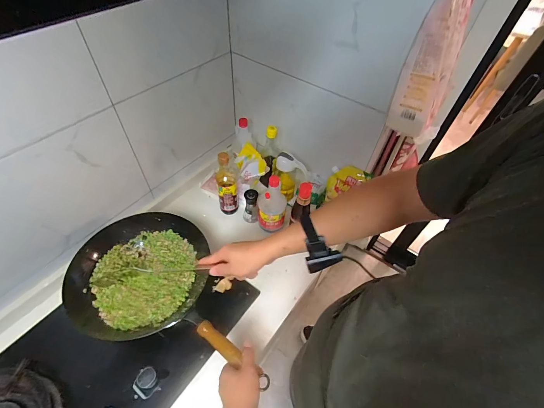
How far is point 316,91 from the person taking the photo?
0.773m

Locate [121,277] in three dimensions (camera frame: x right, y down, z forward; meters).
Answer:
(-0.377, 0.183, 0.691)

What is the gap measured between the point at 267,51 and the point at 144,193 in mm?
579

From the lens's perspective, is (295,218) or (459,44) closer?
(459,44)

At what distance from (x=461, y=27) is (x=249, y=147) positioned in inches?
25.35

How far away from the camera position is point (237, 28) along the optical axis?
80.4 centimetres

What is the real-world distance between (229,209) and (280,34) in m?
0.543

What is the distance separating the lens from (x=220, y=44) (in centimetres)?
88.2

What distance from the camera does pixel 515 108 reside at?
0.948 m

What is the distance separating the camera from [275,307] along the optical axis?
2.567 ft

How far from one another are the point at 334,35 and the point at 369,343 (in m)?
0.640

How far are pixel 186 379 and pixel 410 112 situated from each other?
0.815 metres

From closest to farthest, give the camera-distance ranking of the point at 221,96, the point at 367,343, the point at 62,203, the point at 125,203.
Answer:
the point at 367,343
the point at 62,203
the point at 125,203
the point at 221,96

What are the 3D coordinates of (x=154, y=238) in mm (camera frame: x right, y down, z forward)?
(-337, 99, 791)

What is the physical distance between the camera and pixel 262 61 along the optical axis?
0.849m

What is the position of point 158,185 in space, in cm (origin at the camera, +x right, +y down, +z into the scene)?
(-38.2, -6.0, 92.7)

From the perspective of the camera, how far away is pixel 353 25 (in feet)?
2.043

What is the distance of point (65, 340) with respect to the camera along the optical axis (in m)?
0.664

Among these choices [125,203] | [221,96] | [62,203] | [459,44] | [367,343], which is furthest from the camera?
[221,96]

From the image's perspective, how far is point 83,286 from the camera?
2.196 feet

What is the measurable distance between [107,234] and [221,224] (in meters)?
0.369

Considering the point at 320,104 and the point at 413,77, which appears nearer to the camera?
the point at 413,77

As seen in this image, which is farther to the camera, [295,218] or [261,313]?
[295,218]
